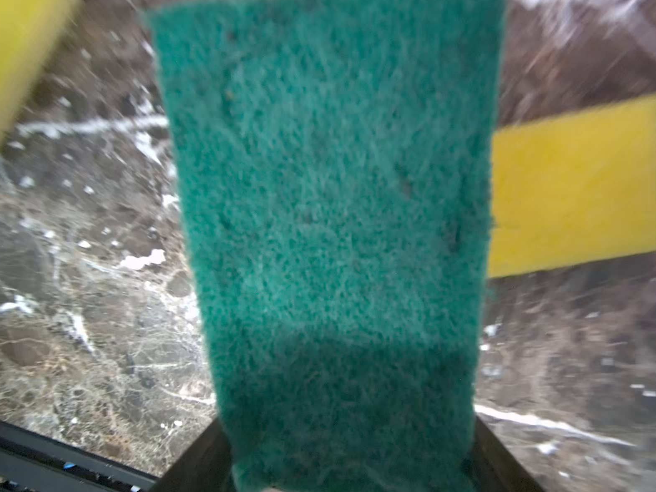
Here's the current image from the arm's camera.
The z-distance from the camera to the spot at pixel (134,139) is 18.8 cm.
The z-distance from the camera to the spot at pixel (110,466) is 20.4 cm.
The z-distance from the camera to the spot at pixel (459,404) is 6.5 cm.
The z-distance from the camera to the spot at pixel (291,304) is 6.5 cm.
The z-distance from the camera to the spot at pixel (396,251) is 5.9 cm.
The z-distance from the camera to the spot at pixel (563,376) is 15.5 cm.
